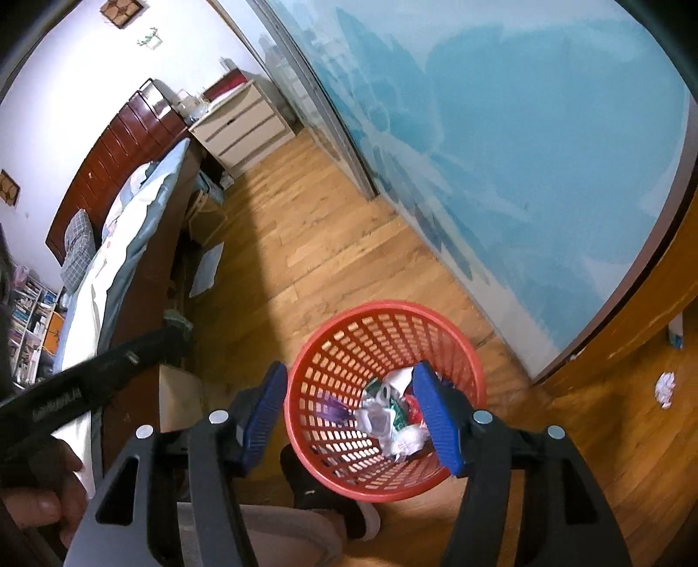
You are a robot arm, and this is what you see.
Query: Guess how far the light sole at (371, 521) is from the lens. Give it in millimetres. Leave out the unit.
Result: 381
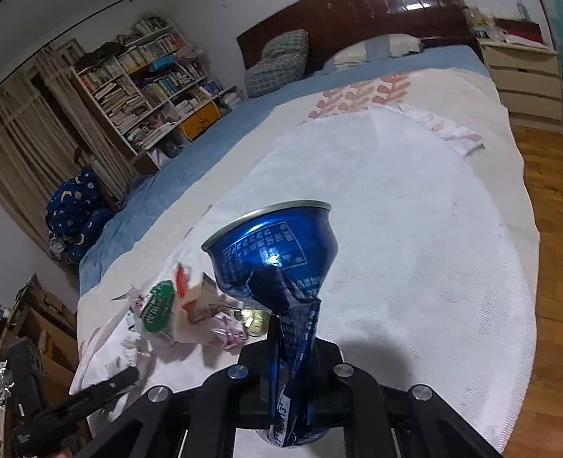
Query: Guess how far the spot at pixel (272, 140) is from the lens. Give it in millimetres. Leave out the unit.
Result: 753
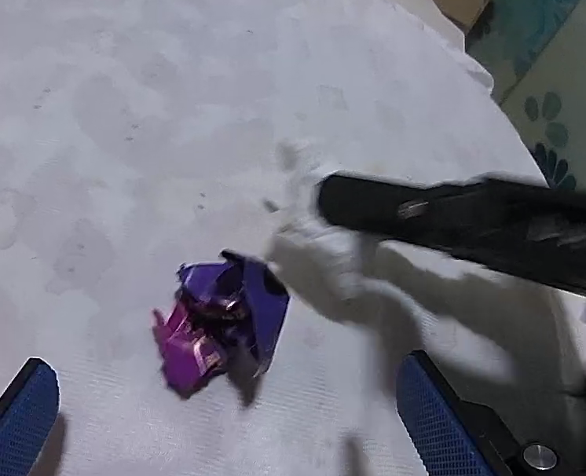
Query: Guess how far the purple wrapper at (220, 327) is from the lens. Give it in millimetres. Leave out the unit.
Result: 143
